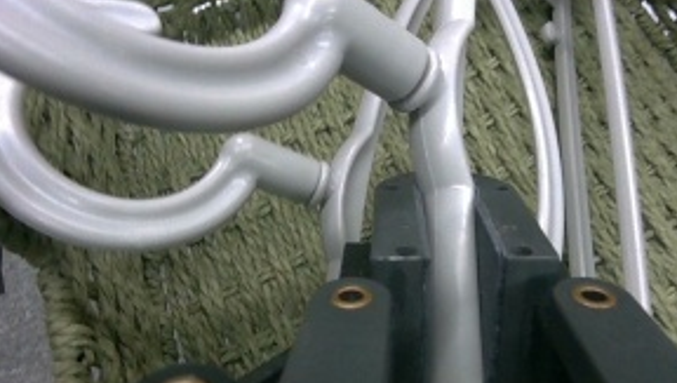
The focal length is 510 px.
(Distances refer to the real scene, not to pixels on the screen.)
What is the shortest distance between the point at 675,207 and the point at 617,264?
0.121ft

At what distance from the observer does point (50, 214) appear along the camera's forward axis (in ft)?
0.297

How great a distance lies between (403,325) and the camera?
0.257 ft

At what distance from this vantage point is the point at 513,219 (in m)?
0.086

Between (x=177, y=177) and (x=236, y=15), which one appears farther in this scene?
(x=236, y=15)

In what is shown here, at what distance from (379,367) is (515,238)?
35 mm

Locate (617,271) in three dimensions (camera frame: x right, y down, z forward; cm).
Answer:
(10.8, 3.1, 18.6)

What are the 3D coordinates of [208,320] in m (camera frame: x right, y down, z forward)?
(-0.047, 0.047, 0.194)

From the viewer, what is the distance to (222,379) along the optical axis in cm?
6.2

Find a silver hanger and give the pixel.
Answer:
(454, 146)

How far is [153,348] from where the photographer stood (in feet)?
0.585

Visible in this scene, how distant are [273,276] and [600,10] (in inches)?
7.61

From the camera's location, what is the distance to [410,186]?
0.345 feet

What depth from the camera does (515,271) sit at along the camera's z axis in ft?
0.245

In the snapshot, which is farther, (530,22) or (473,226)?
(530,22)

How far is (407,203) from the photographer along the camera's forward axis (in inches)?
3.75

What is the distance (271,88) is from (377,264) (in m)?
0.030

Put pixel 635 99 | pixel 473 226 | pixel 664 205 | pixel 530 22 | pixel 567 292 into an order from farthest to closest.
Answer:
pixel 530 22 > pixel 635 99 > pixel 664 205 > pixel 473 226 > pixel 567 292
